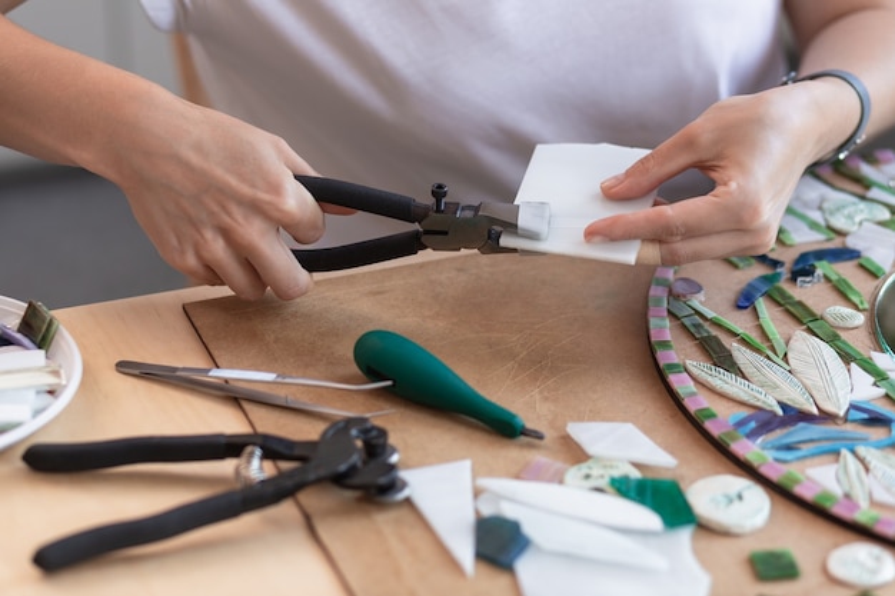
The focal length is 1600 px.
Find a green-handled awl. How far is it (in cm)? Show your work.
Pixel: (431, 382)
Edges: (358, 342), (542, 438)
Span in pixels = √((542 - 358)² + (438 - 342)²) = 208 px
True span ≈ 11.0 cm
Distance from the camera = focal length · true span / span in pixels = 1600 · 11.0 / 208 = 84.6 cm
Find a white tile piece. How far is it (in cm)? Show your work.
Pixel: (576, 503)
Edges: (476, 480), (664, 523)
Span in pixels = √((664 - 476)² + (523 - 480)²) = 193 px
True span ≈ 9.4 cm
Distance from the camera = focal length · true span / span in pixels = 1600 · 9.4 / 193 = 77.9 cm
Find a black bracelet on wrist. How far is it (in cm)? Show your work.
Pixel: (861, 99)
Edges: (828, 70), (854, 147)
Span in pixels = √((854 - 828)² + (147 - 70)²) = 81 px
True span ≈ 5.3 cm
Distance from the camera = focal length · true span / span in pixels = 1600 · 5.3 / 81 = 104.7 cm
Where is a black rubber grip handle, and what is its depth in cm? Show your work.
Pixel: (176, 519)
Edges: (36, 562), (336, 470)
Span in pixels = √((336 - 36)² + (562 - 470)²) = 314 px
True span ≈ 14.4 cm
Distance from the camera = focal length · true span / span in pixels = 1600 · 14.4 / 314 = 73.4 cm
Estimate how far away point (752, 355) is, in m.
0.899
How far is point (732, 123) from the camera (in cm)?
92.1
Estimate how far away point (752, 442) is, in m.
0.831
